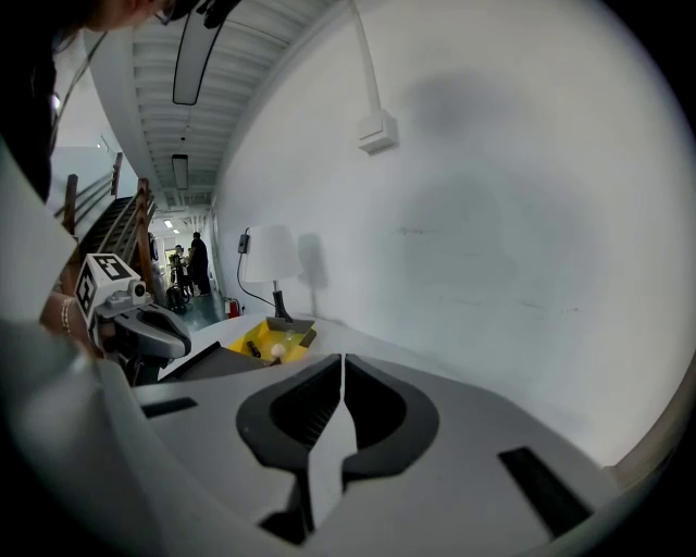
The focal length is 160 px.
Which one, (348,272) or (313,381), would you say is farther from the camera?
(348,272)

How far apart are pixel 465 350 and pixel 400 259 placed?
0.896 ft

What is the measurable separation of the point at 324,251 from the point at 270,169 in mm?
640

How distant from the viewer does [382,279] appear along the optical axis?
443mm

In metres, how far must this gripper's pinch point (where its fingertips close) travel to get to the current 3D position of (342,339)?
0.416

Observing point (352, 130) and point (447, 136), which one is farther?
point (352, 130)

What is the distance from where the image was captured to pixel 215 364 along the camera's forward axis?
0.278m

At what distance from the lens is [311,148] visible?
53.5cm

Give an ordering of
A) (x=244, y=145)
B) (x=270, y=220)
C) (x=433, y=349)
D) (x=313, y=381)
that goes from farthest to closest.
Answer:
(x=244, y=145), (x=270, y=220), (x=433, y=349), (x=313, y=381)

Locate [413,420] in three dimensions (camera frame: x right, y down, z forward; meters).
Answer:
(0.025, 0.053, 0.046)

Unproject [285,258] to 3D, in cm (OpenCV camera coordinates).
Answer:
(-18.8, -5.1, 49.5)

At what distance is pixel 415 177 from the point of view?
32.8cm

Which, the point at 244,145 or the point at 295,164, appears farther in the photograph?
the point at 244,145

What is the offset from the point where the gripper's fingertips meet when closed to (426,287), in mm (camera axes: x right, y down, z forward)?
(199, -22, 256)

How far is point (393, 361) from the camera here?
1.243 feet

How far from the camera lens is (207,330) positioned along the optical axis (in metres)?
0.531

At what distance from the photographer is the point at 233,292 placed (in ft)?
6.630

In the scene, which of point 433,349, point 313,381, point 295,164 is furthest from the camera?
point 295,164

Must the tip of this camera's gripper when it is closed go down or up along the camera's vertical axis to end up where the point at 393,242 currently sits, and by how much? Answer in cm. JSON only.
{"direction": "up", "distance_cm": 13.5}

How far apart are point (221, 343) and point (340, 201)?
2.034ft

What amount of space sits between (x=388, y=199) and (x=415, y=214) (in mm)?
83

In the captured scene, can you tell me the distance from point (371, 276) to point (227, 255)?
7.153 feet

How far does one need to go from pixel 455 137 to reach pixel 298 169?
22.90 inches

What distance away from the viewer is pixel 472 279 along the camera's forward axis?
0.290 metres

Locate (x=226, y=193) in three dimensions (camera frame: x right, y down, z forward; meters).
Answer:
(-1.455, -1.000, 1.632)

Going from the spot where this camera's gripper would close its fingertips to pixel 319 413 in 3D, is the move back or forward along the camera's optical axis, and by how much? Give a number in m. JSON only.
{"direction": "back", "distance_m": 0.028}

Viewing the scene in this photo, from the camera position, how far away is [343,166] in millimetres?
457
